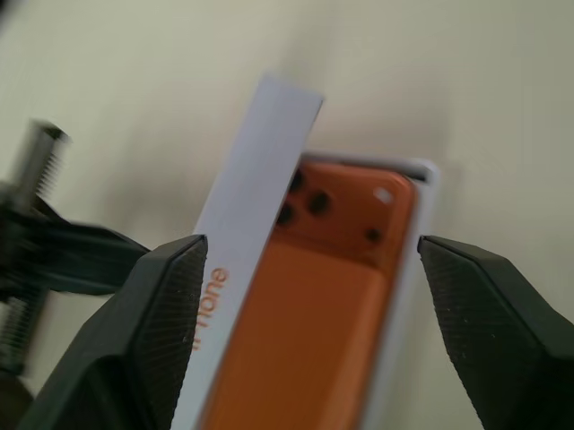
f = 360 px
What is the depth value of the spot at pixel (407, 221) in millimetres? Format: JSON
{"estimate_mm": 159}
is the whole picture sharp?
no, it's blurry in places
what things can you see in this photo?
there's a phone box with something orange showing, black gripper fingers, and a blurry dark object on the left, all over a pale surface.
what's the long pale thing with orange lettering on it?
it looks like the side of a phone box, with lettering that seems to end in "phone".
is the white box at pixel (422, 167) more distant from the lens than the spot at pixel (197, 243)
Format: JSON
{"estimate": true}
